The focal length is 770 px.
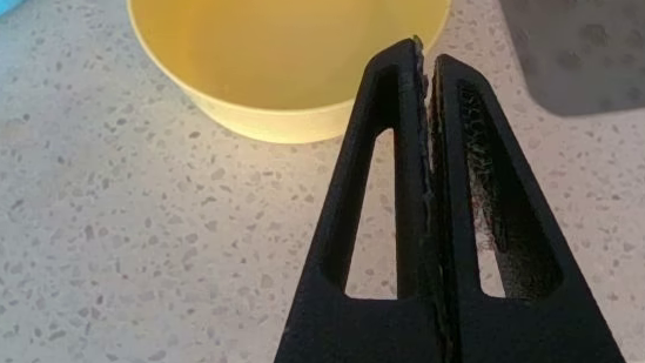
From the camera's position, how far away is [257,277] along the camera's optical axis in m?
0.279

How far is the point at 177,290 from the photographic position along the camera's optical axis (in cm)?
27.8

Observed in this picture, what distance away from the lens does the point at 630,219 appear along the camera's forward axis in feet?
0.941

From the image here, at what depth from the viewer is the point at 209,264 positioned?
11.09 inches

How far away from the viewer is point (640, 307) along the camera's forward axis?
27.3 centimetres

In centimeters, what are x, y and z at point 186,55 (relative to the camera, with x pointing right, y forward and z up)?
(-5.6, 31.2, 5.2)

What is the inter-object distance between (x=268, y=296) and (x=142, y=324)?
0.045 meters

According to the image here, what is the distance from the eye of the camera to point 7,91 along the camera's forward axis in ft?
1.028

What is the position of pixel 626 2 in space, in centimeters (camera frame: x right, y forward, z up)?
(23.5, 57.1, 13.8)

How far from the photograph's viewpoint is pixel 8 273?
28.2 centimetres

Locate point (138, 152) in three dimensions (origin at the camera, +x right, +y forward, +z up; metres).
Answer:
(-0.072, 0.301, 0.012)

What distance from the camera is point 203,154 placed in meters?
0.300

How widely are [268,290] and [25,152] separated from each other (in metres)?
0.112

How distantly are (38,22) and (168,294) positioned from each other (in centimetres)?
13.7

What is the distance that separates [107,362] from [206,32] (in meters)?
0.138

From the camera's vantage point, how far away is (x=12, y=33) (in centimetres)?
32.5
